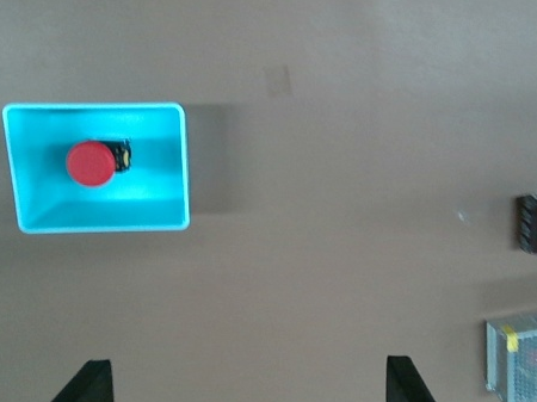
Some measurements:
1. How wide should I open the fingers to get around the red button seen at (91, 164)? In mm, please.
38 mm
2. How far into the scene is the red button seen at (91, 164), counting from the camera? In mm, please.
373 mm
